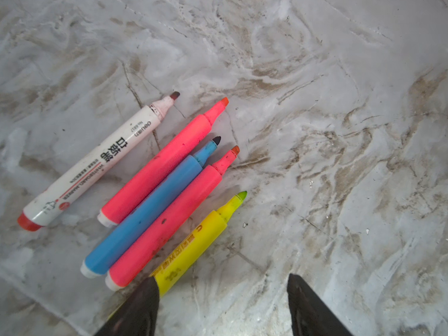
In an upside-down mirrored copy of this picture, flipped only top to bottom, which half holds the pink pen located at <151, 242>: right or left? left
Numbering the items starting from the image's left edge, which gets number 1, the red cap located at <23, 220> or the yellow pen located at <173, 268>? the red cap
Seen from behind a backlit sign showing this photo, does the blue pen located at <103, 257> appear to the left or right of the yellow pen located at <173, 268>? right
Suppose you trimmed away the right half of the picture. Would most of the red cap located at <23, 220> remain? yes
